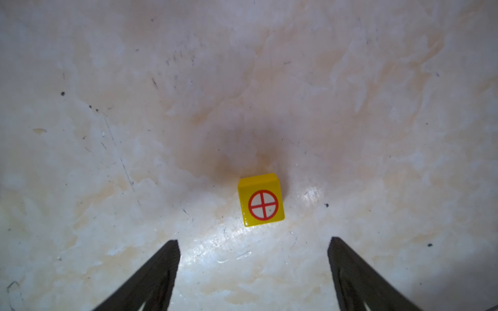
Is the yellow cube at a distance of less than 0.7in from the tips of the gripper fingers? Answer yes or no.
No
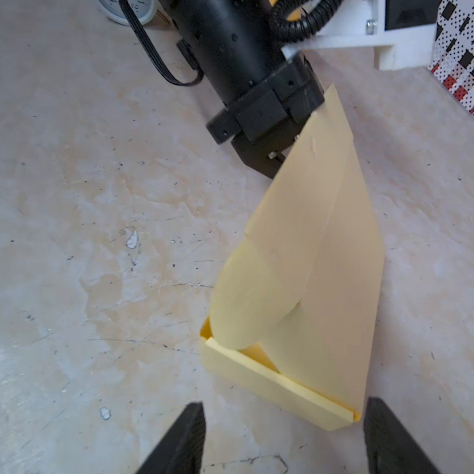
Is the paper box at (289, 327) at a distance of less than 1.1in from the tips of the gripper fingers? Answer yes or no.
No
